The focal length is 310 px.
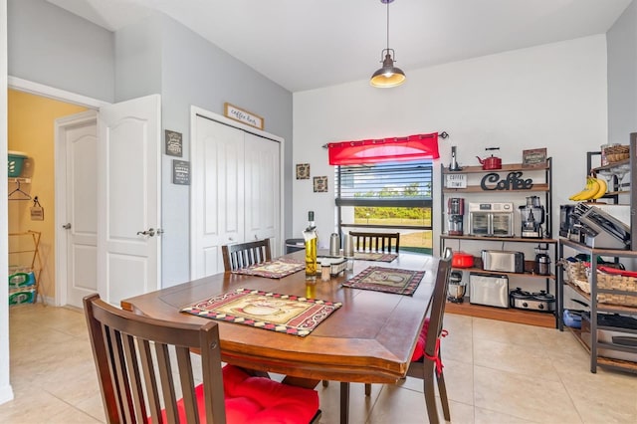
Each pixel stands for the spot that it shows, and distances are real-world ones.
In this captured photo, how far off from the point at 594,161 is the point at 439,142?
4.86 feet

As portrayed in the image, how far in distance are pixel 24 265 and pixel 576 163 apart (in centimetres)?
644

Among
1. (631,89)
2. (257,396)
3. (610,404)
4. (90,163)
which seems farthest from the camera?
(90,163)

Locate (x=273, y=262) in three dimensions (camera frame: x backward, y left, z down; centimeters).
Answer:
(-221, 32, 36)

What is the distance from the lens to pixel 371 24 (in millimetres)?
2879

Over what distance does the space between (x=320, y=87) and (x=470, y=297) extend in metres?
3.30

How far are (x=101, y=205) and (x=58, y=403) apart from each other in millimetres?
1757

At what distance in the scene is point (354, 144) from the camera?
4105mm

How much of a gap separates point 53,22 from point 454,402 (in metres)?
4.16

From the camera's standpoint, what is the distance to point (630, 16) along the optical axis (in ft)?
8.60

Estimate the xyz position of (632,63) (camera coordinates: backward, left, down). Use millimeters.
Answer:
(-2641, -2657, -1259)

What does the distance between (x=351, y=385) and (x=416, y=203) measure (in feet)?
8.16

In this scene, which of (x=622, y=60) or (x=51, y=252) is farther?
(x=51, y=252)

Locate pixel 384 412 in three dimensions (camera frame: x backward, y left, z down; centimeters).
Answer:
(-178, -38, 114)

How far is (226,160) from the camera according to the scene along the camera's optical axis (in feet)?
11.3

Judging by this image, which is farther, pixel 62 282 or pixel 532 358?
pixel 62 282

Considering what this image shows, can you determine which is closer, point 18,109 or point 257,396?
point 257,396

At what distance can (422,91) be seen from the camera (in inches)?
151

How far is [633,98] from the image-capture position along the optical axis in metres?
2.62

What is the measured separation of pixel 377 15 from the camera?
2.74 metres

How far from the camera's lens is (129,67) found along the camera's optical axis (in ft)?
9.62

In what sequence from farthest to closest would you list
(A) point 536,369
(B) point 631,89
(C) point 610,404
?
(B) point 631,89, (A) point 536,369, (C) point 610,404

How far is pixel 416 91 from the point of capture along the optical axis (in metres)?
3.86
